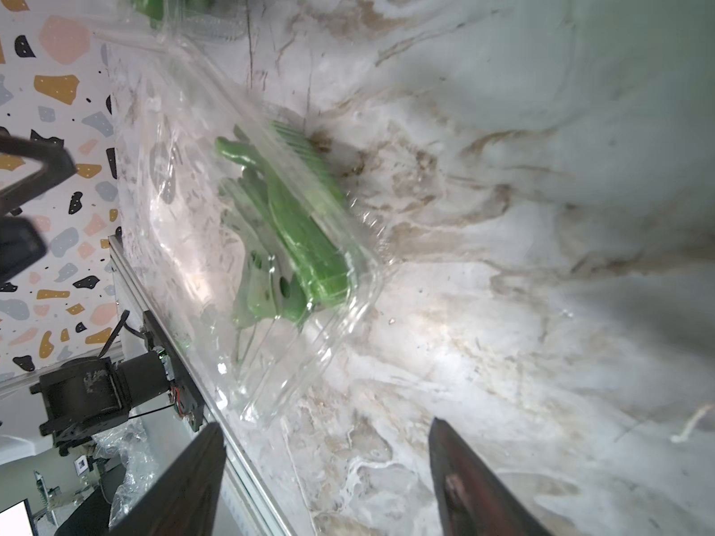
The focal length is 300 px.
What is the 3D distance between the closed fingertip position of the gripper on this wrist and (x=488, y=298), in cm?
8.8

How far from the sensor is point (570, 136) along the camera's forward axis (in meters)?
0.112

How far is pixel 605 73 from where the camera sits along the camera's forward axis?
0.103m

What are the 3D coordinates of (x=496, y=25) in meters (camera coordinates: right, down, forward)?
(0.051, -0.084, 0.117)

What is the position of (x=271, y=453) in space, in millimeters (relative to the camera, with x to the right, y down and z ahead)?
(-87, 172, 293)

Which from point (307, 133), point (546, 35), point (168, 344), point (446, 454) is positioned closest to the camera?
point (446, 454)

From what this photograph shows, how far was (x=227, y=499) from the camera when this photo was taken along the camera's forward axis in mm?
393

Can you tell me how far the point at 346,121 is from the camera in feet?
0.541

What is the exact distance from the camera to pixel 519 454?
145 mm

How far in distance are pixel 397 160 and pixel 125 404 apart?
46.1cm

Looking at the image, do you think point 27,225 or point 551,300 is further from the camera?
point 551,300

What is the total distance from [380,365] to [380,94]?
0.139 metres

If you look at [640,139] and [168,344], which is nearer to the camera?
[640,139]

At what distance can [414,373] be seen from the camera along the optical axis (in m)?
0.170

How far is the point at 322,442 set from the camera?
23.6 cm

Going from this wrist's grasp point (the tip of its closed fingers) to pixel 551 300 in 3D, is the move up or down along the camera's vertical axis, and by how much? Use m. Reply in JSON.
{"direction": "up", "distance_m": 0.038}

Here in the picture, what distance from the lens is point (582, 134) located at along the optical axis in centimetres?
11.0

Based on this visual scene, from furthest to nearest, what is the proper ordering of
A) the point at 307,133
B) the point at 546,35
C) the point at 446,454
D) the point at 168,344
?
the point at 168,344 → the point at 307,133 → the point at 546,35 → the point at 446,454

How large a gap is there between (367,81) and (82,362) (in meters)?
0.477

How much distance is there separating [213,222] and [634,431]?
29.9cm

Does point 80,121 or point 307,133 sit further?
point 80,121

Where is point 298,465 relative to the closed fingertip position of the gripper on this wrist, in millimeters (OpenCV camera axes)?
(-44, 114, 171)

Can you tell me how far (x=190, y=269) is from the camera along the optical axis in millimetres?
331

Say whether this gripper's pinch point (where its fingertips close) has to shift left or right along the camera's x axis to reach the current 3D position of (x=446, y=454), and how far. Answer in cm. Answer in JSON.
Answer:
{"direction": "right", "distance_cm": 3.3}

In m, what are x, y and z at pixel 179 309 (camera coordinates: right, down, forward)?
(-0.241, 0.052, 0.382)

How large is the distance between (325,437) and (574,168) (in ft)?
0.723

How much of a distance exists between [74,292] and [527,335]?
783 millimetres
